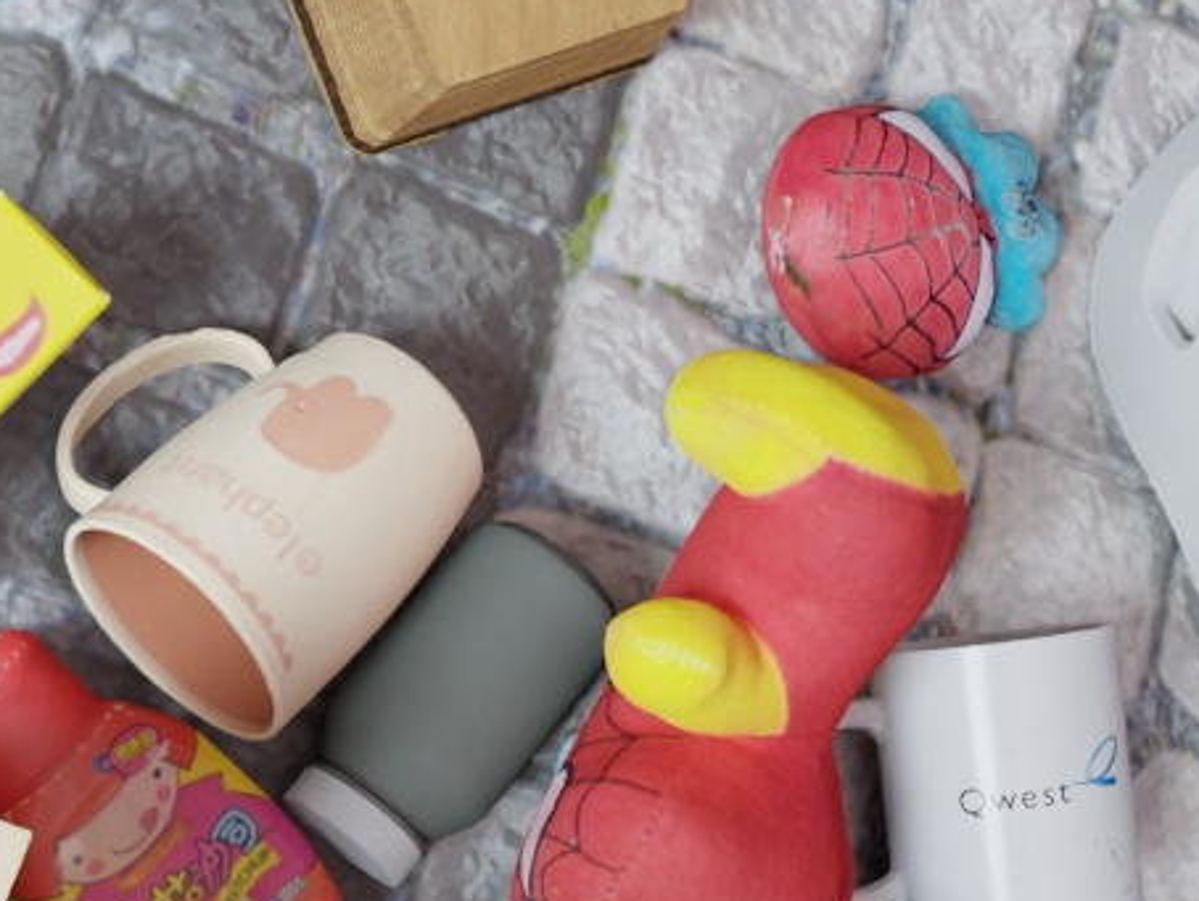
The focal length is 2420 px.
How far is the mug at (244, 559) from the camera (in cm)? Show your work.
Edge pixels: (119, 651), (413, 356)
Physical size ≈ 12.1 cm
Apparent size = √((413 - 119)² + (651 - 356)²) = 416 px
Depth = focal length · physical size / apparent size = 2420 · 12.1 / 416 = 70.4 cm
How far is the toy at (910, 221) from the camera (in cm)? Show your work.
Edge pixels: (758, 238), (1060, 238)
Physical size ≈ 10.1 cm
Apparent size = 1060 - 758 = 302 px
Depth = focal length · physical size / apparent size = 2420 · 10.1 / 302 = 80.9 cm
